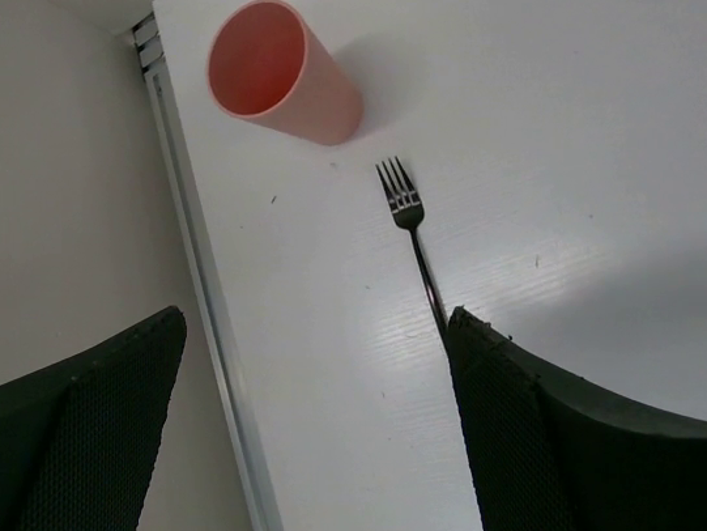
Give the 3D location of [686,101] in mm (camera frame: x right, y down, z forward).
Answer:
(230, -114, 359)

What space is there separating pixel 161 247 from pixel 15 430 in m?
0.506

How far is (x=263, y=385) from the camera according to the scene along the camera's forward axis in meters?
0.488

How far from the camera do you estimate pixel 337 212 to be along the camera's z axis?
0.467m

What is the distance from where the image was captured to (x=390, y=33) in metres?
0.456

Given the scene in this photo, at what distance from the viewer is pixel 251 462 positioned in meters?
0.506

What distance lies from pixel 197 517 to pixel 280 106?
374mm

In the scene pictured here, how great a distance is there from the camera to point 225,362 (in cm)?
53.3

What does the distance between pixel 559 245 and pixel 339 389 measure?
0.219 m

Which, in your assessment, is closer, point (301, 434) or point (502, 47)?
point (502, 47)

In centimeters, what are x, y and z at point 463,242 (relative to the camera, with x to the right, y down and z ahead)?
(8.8, -1.9, 42.0)

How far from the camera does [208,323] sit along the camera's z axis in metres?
0.536

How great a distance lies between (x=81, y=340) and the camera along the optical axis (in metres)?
0.427

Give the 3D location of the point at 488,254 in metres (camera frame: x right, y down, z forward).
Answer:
(0.106, -0.009, 0.411)

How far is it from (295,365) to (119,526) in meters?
0.371

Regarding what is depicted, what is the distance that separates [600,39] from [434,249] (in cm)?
20.0

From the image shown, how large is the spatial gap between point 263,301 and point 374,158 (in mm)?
171

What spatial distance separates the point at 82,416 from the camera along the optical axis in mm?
90

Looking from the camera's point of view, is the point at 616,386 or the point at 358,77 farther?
the point at 358,77

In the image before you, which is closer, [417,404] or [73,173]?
[417,404]

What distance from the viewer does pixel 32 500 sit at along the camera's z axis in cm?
7.5

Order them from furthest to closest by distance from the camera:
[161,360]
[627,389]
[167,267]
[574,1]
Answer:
[167,267] > [574,1] > [627,389] > [161,360]

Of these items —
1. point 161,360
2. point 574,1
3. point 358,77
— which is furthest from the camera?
point 358,77
